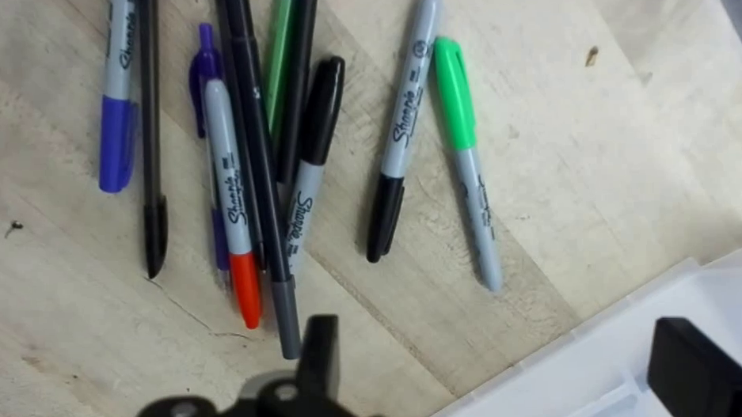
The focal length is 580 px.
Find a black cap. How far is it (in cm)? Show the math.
Pixel: (326, 89)
Edge pixels: (308, 162), (336, 56)
Span in the image = √((336 − 308)² + (162 − 56)²) = 110 px
True span ≈ 5.0 cm
Distance from the camera = focal length × true span ÷ span in the image = 580 × 5.0 ÷ 110 = 26.4 cm
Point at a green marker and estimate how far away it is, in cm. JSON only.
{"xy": [450, 65], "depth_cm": 26.1}
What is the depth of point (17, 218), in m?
0.310
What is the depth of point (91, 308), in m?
0.338
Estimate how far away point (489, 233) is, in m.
0.302
